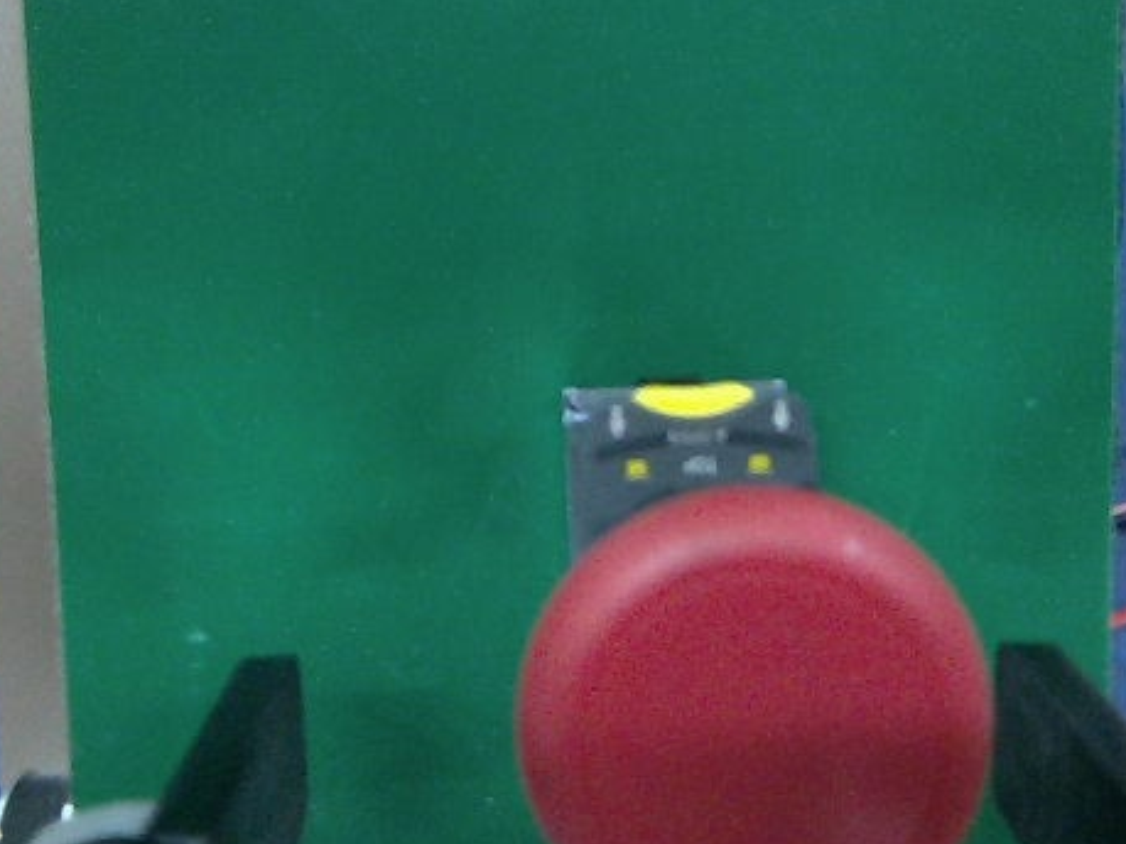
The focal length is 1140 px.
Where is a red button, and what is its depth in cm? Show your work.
Pixel: (756, 675)
Edge pixels: (523, 671), (984, 671)
Size in pixels = 984 − 523 = 461 px
Physical size ≈ 5.3 cm
Depth = focal length × physical size ÷ size in pixels = 1140 × 5.3 ÷ 461 = 13.1 cm
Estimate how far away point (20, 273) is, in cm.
22.7
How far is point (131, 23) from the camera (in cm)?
15.3
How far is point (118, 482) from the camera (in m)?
0.157
